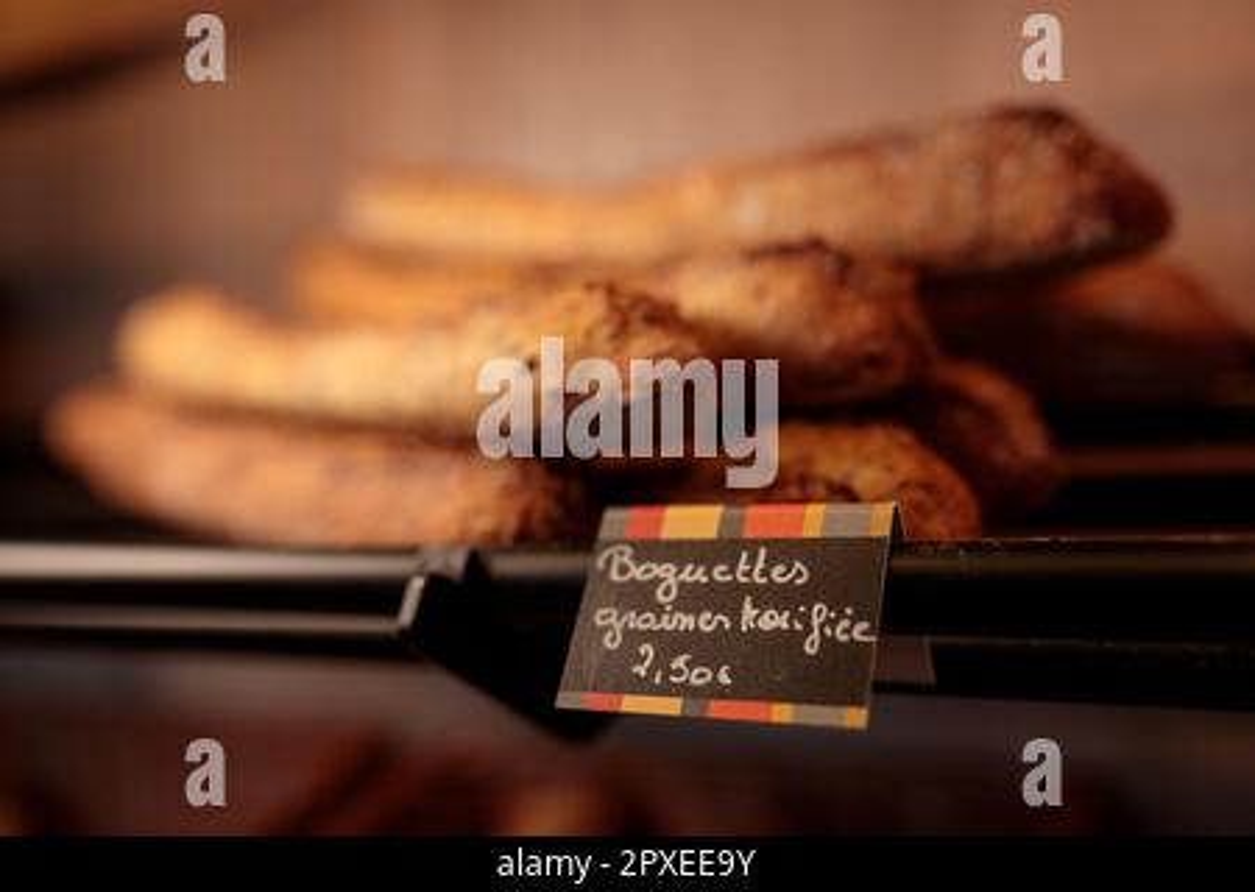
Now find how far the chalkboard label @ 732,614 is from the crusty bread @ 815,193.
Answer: approximately 19.5 cm
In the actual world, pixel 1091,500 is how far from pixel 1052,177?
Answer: approximately 10.9 cm
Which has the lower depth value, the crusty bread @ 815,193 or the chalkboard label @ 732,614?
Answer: the chalkboard label
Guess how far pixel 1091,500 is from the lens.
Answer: approximately 67.3 cm
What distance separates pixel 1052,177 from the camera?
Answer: approximately 67.3 cm
